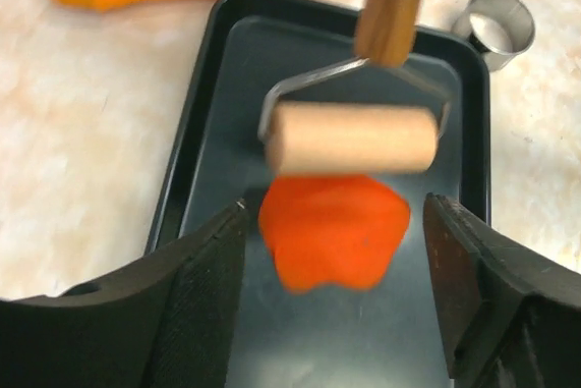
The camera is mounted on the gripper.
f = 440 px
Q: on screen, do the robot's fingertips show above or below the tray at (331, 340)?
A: above
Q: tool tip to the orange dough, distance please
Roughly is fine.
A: roughly 19 cm
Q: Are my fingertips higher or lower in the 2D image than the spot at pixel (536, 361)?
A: higher
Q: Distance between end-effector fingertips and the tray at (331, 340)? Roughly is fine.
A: roughly 20 cm
